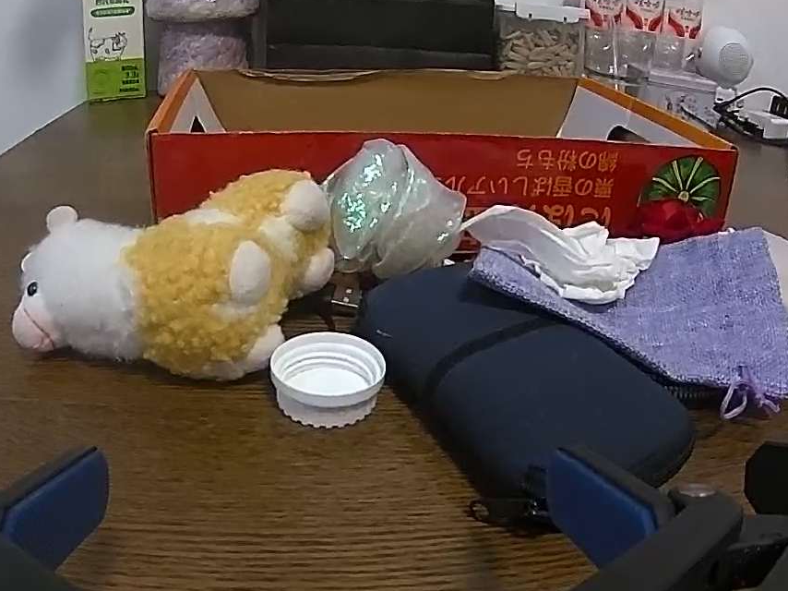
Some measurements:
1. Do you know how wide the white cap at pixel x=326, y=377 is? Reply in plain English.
39 millimetres or so.
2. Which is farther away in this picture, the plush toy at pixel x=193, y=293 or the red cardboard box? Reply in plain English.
The farther one is the red cardboard box.
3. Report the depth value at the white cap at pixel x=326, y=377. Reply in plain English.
About 240 millimetres from the camera.
